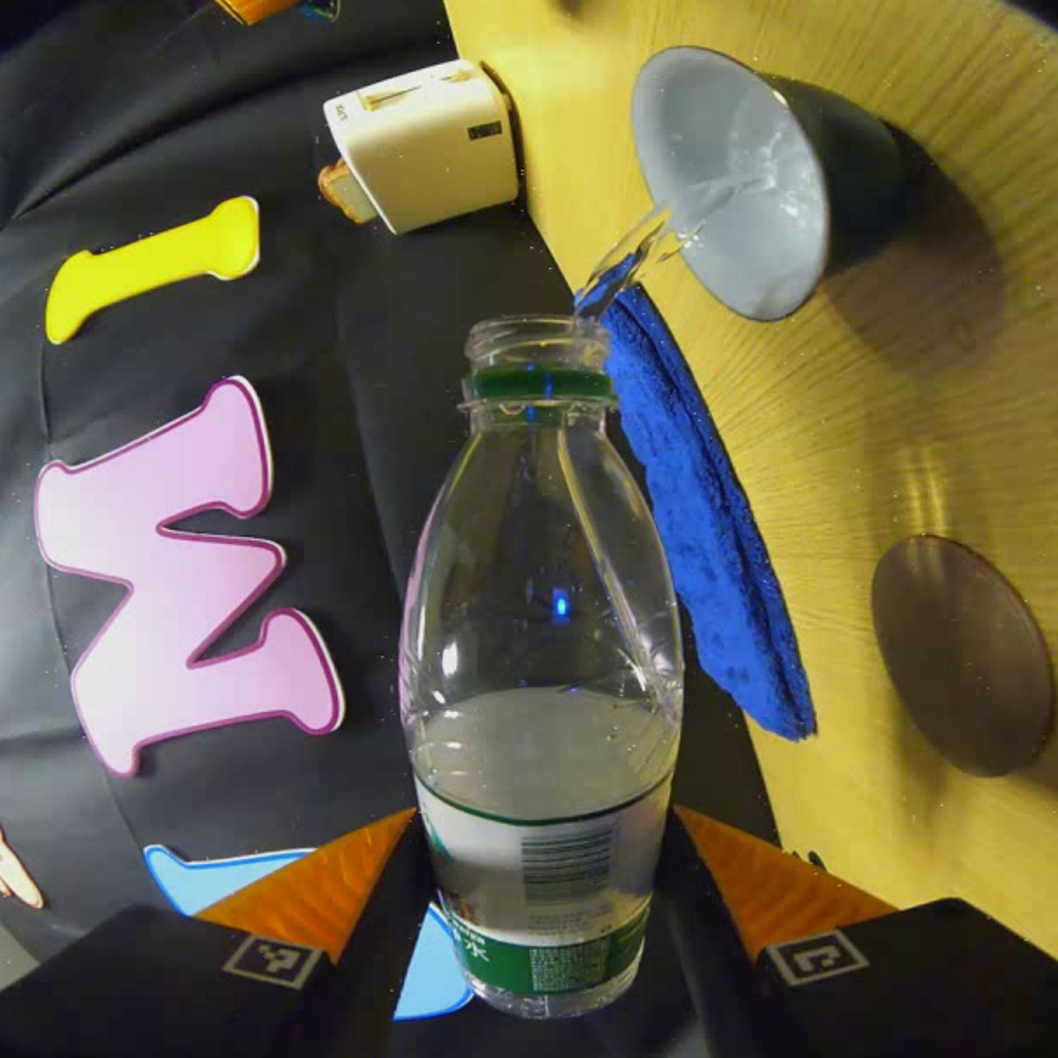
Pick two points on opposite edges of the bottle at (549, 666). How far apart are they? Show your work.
Real size ≈ 5.5 cm
Edges: (399, 666), (681, 666)
Size in the image = 681 − 399 = 282 px
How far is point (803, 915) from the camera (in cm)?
7.5
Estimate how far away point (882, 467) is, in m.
0.139
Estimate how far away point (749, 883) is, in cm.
9.1
